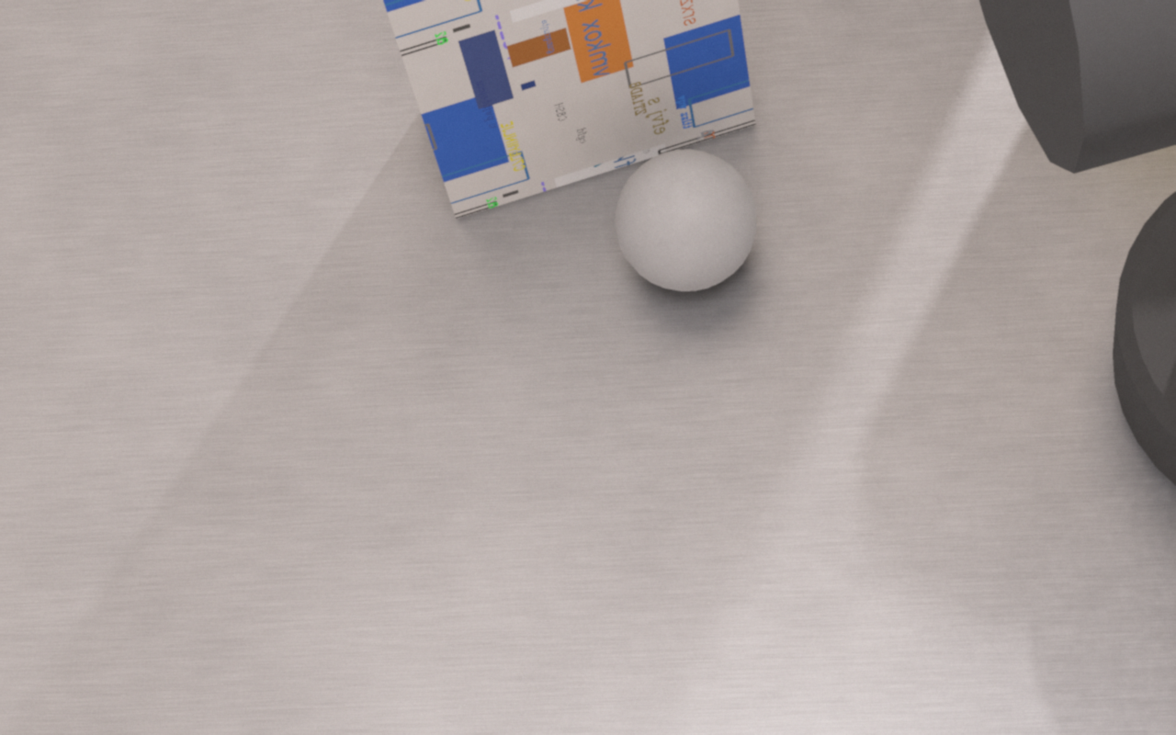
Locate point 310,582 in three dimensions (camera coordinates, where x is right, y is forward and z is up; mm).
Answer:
(-76, 804, -60)

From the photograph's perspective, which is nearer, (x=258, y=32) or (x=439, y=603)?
(x=439, y=603)

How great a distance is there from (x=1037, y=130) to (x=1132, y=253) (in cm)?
32.5

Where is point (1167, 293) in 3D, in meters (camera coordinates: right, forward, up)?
(0.154, 0.772, 0.020)

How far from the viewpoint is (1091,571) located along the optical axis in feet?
2.549

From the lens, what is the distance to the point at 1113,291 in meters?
0.814

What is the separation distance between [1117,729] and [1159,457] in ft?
0.245

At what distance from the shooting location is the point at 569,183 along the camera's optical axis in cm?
85.0

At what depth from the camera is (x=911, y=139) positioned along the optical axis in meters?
0.844

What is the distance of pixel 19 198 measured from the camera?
2.865 ft

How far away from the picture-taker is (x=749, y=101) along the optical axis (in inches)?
33.05

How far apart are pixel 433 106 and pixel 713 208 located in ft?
0.268

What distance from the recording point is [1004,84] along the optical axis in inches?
33.40

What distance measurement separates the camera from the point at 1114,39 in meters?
0.415

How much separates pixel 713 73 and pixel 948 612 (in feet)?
0.546

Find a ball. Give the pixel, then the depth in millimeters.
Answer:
(685, 220), 798 millimeters

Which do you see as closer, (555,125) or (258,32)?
(555,125)
